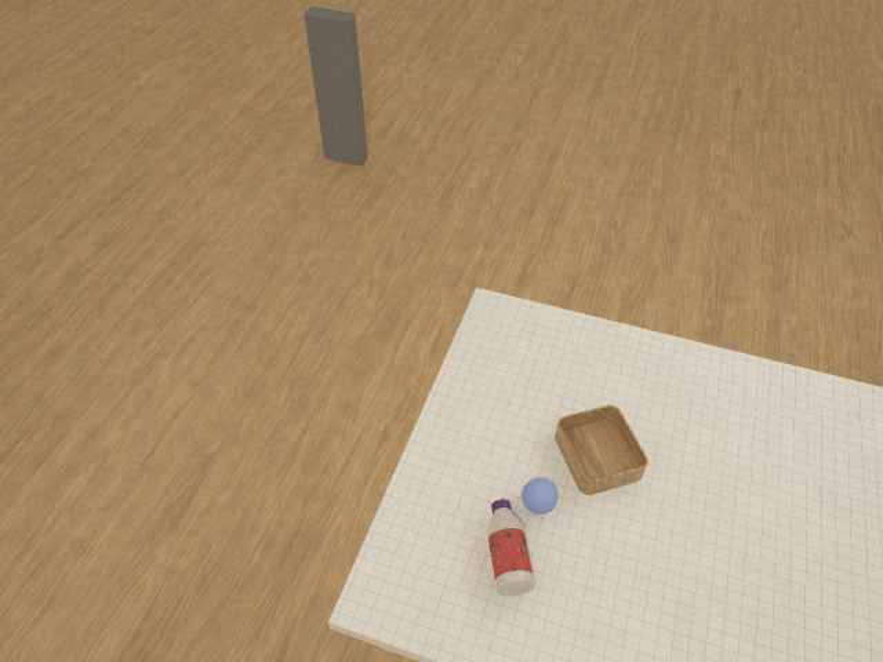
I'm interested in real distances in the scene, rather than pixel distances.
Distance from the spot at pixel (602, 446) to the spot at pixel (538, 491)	177 millimetres
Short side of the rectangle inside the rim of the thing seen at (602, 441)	107 millimetres
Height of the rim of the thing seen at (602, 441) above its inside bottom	40 millimetres
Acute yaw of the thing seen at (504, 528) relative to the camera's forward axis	7 degrees
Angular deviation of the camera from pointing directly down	41 degrees
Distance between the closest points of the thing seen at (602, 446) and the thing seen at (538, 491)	46 millimetres
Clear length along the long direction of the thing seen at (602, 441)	122 millimetres
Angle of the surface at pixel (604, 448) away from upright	90 degrees
